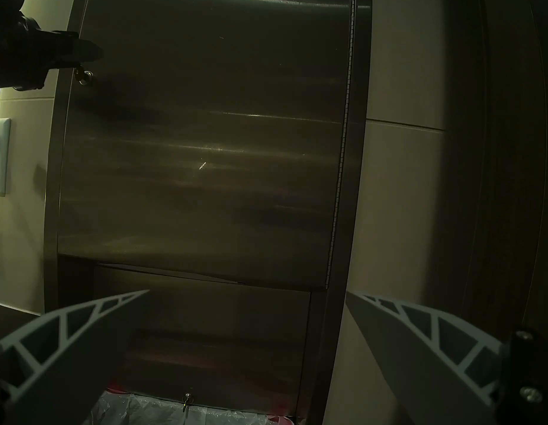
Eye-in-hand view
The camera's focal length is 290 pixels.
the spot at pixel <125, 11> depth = 14.0 in
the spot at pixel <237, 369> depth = 17.7 in
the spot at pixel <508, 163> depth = 14.3 in
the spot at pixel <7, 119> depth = 14.1 in
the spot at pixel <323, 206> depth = 15.3 in
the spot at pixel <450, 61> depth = 15.4 in
